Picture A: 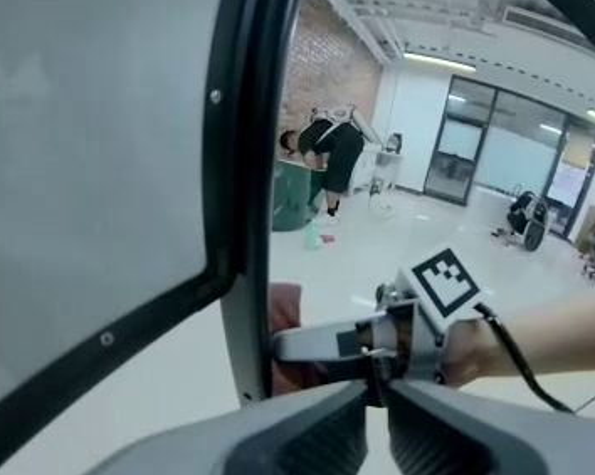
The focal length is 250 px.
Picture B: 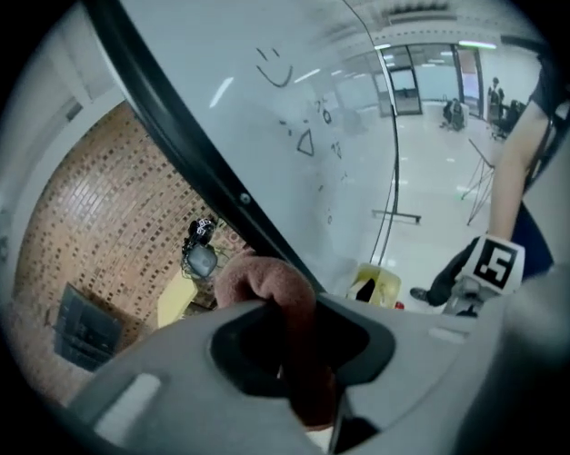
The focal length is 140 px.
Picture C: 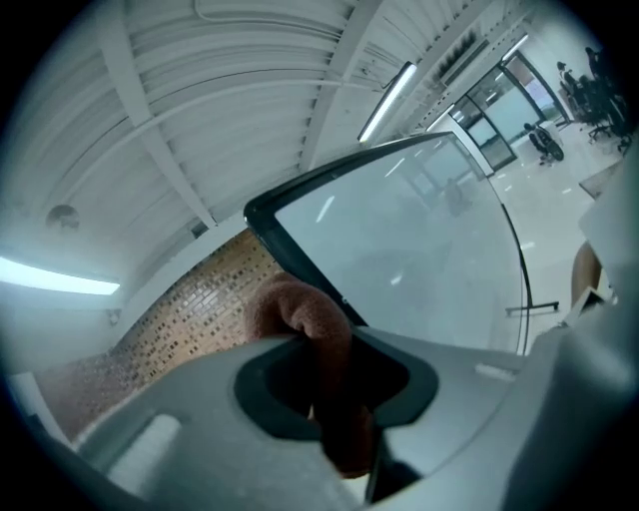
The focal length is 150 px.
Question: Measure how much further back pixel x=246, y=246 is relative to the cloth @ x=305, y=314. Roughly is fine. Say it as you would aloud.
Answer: One hundred thirty-two centimetres.

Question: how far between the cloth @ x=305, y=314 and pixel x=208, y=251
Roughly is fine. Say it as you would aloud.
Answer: One hundred fifty-four centimetres.

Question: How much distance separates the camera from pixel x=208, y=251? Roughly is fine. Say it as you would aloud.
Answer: One hundred nineteen centimetres.

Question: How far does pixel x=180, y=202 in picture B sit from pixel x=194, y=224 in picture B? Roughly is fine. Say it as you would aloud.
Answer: Twenty-seven centimetres.

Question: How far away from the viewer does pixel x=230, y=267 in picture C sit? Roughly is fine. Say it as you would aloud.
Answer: One hundred twenty-eight centimetres.

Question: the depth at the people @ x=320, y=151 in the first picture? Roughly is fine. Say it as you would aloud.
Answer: Two hundred twelve centimetres.

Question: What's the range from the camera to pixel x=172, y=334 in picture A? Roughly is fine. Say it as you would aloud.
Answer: Ninety-eight centimetres.

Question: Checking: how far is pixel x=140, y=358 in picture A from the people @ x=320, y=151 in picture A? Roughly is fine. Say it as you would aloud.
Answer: One hundred eighty-seven centimetres.

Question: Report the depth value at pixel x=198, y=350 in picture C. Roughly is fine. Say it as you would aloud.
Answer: Ninety-three centimetres.

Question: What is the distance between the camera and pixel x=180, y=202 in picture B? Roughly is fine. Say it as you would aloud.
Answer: One hundred eighteen centimetres.

